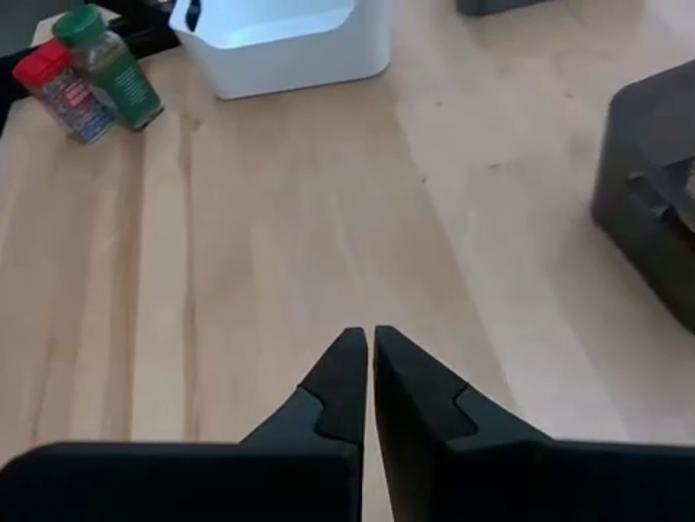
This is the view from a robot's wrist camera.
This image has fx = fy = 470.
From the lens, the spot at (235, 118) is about 447 millimetres away.
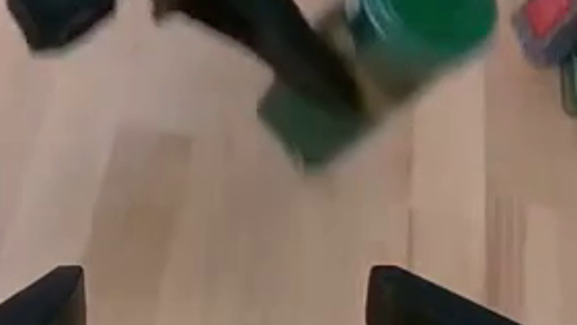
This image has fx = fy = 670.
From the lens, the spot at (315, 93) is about 237 millimetres away.
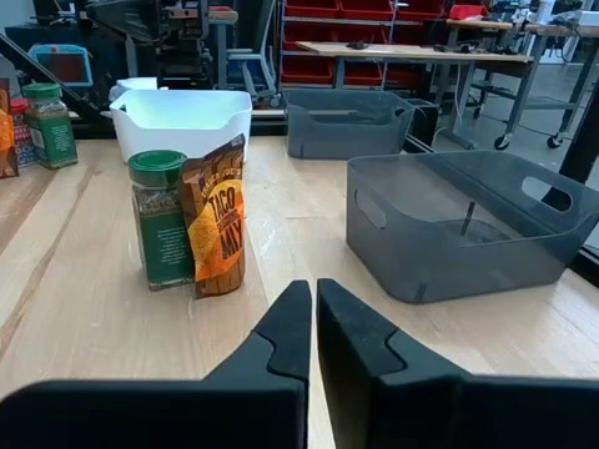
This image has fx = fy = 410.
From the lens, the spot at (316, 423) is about 239 millimetres away.
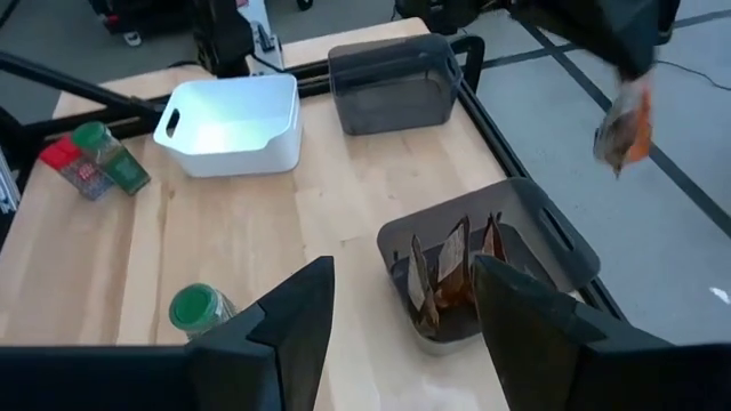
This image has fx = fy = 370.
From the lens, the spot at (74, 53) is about 2387 millimetres away.
